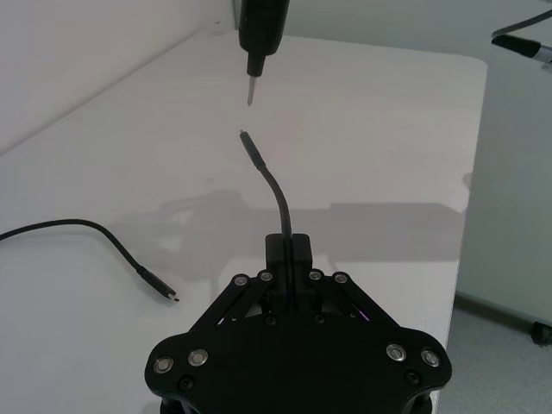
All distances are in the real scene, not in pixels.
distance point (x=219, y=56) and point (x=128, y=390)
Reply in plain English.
Estimated: 0.558 m.
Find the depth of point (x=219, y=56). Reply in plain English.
Estimated at 0.608 m.
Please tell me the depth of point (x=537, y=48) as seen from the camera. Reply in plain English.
Roughly 0.195 m.
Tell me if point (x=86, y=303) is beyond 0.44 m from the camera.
no
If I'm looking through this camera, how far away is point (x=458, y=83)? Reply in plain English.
0.470 m.
